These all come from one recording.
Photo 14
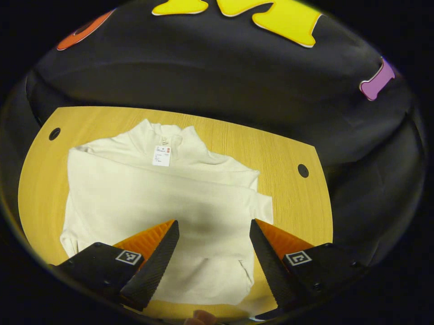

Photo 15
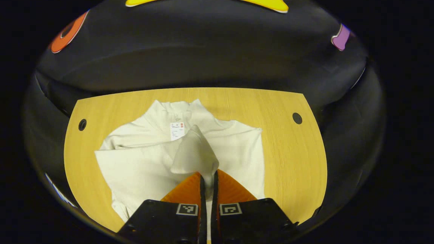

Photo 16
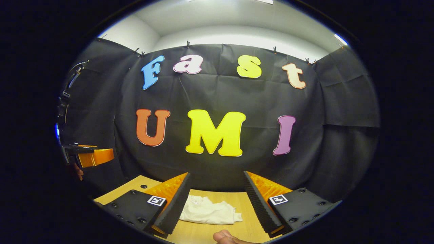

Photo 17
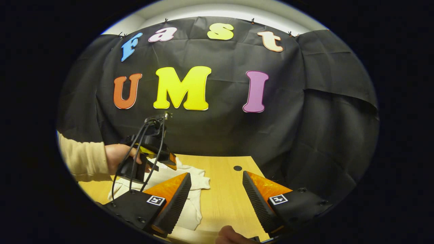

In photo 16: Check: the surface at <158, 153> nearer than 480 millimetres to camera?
no

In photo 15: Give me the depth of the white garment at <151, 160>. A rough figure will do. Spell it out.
two hundred forty-eight millimetres

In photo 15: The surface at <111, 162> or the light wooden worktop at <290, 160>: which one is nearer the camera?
the surface at <111, 162>

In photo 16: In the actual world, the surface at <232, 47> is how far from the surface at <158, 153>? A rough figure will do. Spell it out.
one thousand one hundred fifty-three millimetres

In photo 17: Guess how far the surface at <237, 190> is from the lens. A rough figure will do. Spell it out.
four hundred thirty-two millimetres

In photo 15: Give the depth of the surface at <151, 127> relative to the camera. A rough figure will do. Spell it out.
two hundred eighty-eight millimetres

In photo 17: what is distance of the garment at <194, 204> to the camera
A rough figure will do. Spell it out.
three hundred nine millimetres

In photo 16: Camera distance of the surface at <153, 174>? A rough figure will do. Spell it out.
six hundred eighty-two millimetres

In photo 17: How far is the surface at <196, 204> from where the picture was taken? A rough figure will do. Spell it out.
three hundred sixteen millimetres

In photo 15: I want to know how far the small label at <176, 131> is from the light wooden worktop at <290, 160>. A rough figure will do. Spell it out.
three hundred forty millimetres

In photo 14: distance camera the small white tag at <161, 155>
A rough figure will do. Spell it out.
three hundred fifteen millimetres

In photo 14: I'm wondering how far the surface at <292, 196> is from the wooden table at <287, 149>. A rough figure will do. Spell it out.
one hundred eighty-eight millimetres

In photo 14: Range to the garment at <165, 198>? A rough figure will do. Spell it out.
two hundred sixty-seven millimetres

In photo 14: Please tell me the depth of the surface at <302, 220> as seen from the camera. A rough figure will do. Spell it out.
three hundred thirty-six millimetres

